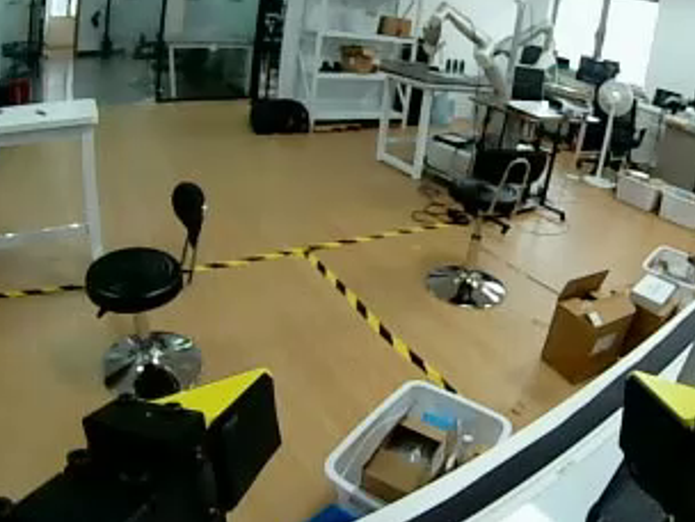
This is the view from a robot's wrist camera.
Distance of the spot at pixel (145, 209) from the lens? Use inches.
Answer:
Somewhere near 108.4 inches.
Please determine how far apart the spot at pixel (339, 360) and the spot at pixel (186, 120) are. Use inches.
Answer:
approx 153.1 inches
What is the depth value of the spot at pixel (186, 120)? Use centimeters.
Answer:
The spot at pixel (186, 120) sits about 474.6 centimeters away.
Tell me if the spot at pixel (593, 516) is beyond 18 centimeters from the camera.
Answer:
Yes.
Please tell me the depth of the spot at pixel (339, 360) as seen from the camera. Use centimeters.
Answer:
Roughly 172.7 centimeters.
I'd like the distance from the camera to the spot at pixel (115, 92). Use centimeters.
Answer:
527.2 centimeters from the camera.
